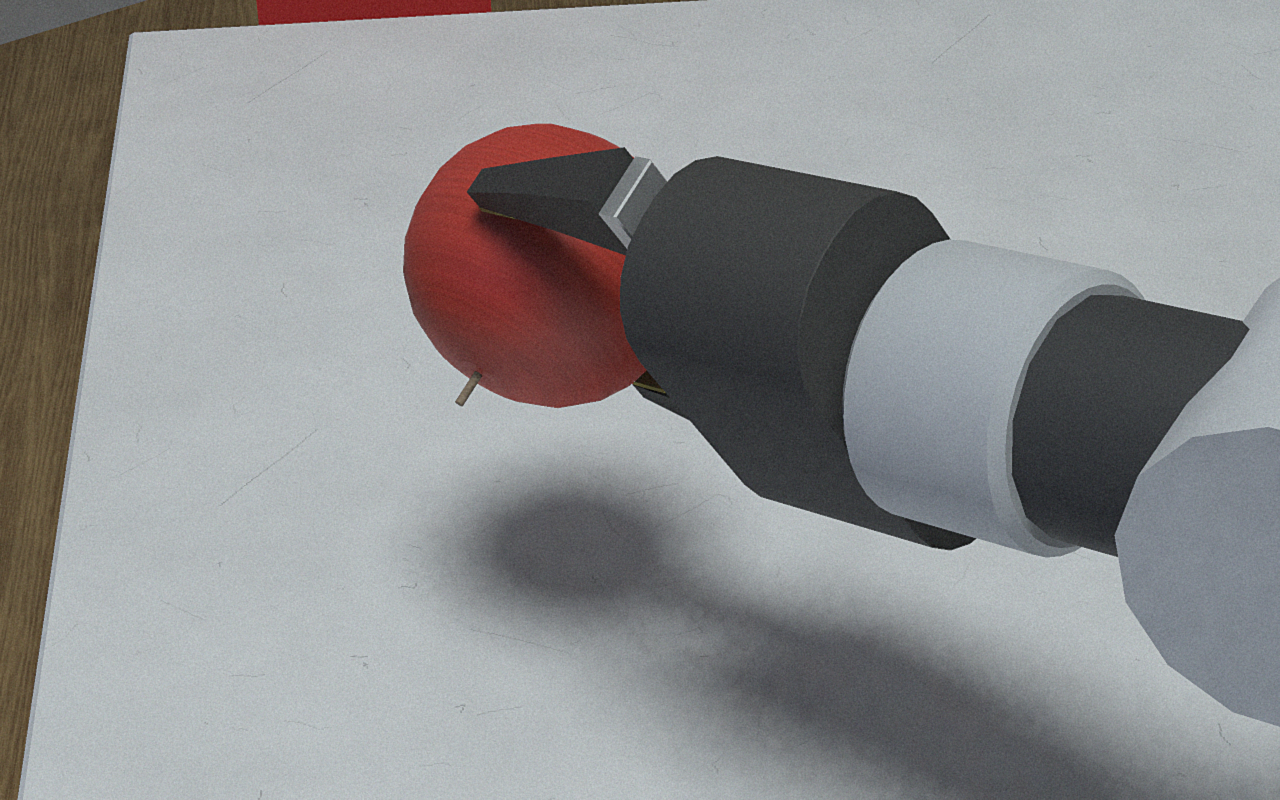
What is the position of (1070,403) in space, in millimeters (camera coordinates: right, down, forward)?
(97, 1, 665)

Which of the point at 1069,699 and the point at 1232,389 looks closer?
the point at 1232,389

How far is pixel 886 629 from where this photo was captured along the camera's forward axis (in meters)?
0.887

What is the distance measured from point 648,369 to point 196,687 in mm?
209

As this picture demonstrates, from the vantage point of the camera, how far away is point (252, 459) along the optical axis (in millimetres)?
969

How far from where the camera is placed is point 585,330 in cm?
78.7

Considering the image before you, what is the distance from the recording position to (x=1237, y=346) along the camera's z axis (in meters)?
0.652

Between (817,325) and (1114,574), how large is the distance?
24.7cm

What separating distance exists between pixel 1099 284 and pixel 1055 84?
0.494 m

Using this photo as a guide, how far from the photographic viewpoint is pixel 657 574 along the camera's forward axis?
0.912 metres

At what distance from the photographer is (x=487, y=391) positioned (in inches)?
39.33

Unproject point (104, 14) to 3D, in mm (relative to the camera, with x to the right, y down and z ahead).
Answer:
(-586, -422, 3246)

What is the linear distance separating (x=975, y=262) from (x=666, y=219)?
0.254 feet

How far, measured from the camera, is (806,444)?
725 mm

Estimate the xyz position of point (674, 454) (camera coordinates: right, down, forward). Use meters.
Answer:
(0.011, 0.018, 0.965)

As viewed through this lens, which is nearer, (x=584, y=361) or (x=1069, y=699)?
(x=584, y=361)

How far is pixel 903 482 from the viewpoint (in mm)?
699

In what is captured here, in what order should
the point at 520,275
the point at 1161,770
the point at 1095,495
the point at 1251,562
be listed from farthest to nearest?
the point at 1161,770 > the point at 520,275 > the point at 1095,495 > the point at 1251,562

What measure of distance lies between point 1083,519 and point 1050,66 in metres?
0.539

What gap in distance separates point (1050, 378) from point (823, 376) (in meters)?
0.057

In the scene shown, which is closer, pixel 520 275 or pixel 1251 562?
pixel 1251 562

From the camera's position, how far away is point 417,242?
0.802 metres

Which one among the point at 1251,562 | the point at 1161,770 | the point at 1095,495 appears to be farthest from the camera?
the point at 1161,770
